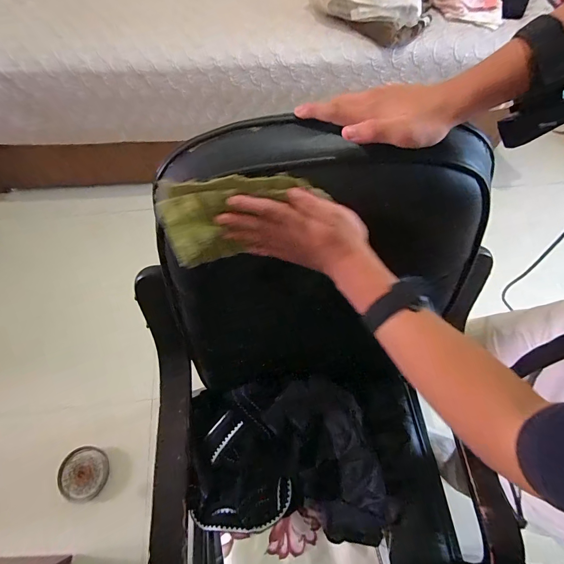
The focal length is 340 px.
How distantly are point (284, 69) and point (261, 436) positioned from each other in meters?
1.045

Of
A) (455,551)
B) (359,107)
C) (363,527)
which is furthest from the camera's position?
(455,551)

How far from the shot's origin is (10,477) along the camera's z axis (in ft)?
3.203

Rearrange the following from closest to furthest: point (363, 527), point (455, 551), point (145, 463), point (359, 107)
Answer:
point (359, 107) → point (363, 527) → point (455, 551) → point (145, 463)

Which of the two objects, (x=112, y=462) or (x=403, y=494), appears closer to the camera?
(x=403, y=494)

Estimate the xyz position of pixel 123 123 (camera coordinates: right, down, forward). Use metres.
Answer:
(-0.526, -0.524, 1.137)

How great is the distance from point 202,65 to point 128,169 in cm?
57.1

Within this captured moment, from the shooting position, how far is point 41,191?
4.699ft

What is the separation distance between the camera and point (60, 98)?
102.0cm

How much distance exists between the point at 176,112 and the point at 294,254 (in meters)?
0.935

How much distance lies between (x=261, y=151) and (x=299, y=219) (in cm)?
7.9

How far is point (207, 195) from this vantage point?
346 mm

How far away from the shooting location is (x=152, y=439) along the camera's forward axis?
109.7 cm

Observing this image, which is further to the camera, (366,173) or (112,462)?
(112,462)

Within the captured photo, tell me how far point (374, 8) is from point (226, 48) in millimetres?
457

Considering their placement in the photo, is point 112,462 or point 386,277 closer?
point 386,277

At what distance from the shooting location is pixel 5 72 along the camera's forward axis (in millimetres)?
984

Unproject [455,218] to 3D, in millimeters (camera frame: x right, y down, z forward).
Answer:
(209, -77, 414)

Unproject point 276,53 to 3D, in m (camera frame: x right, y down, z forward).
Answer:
(-0.017, -0.703, 1.055)

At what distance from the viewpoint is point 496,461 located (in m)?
0.271

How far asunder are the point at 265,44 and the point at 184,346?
95.4 centimetres

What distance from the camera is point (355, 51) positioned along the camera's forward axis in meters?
1.059

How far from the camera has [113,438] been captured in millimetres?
1095
